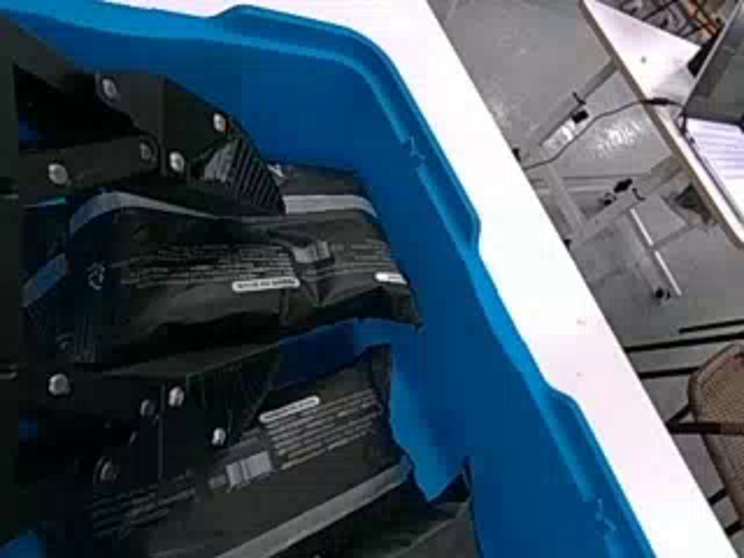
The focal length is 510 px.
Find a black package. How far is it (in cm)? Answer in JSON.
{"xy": [191, 277], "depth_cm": 15.3}
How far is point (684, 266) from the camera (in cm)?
240.1
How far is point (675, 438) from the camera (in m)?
1.750
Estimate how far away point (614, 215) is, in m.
1.127
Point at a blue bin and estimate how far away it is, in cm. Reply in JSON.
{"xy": [287, 70], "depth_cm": 23.5}
